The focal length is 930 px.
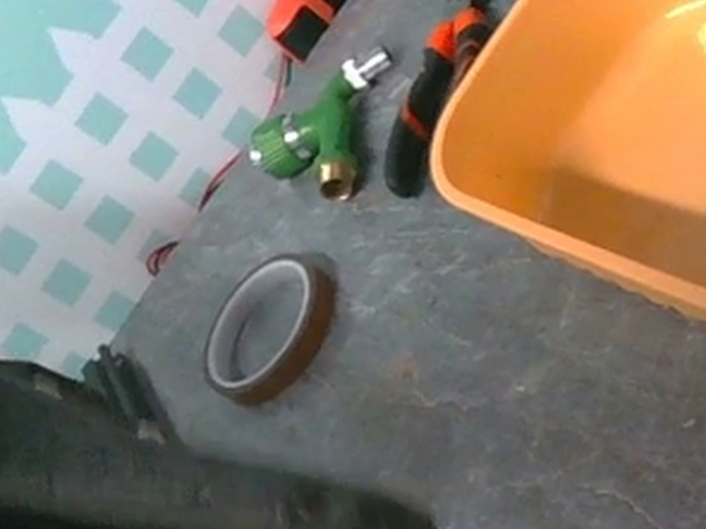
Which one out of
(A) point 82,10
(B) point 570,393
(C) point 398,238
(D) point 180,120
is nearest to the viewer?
(B) point 570,393

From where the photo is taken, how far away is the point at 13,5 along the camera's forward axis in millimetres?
635

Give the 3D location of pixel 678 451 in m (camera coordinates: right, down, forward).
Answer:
(0.113, 0.065, 0.325)

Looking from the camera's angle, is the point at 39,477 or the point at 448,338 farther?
the point at 448,338

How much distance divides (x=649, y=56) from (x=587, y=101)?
1.30 inches

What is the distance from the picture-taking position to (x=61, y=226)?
69.5cm

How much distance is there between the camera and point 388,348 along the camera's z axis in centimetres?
45.8

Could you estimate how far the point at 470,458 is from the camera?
387mm

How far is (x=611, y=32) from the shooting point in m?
0.432

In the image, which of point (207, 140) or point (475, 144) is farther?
point (207, 140)

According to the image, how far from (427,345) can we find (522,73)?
131mm

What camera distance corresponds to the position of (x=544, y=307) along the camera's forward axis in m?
0.402

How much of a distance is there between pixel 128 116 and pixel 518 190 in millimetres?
372

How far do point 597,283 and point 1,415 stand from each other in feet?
1.006

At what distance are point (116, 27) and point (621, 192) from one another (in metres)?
0.418

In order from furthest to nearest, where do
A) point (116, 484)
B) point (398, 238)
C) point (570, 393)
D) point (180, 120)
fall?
point (180, 120) > point (398, 238) > point (570, 393) > point (116, 484)

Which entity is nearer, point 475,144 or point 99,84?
point 475,144

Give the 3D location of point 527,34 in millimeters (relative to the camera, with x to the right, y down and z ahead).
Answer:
(76, -100, 419)

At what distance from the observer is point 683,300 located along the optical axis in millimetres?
280

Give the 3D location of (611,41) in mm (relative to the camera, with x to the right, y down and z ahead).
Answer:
(117, -100, 433)

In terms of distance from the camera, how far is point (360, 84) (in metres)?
0.594

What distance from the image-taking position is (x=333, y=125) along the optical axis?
0.569 meters

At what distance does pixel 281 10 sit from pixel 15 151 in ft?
0.730
